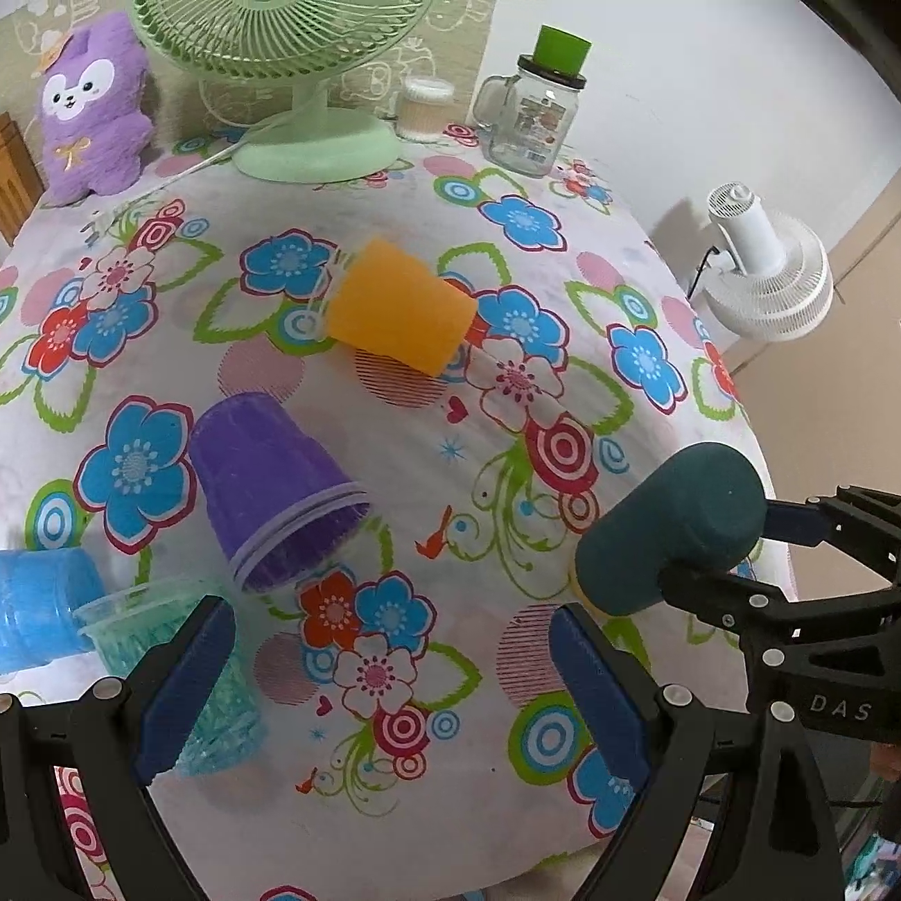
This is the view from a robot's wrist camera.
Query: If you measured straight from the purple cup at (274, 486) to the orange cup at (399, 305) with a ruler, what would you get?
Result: 115 mm
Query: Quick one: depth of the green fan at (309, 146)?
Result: 308 mm
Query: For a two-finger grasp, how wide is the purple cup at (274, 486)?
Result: 57 mm
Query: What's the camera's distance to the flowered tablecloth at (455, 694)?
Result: 197 mm
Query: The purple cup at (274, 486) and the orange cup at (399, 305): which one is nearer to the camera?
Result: the purple cup
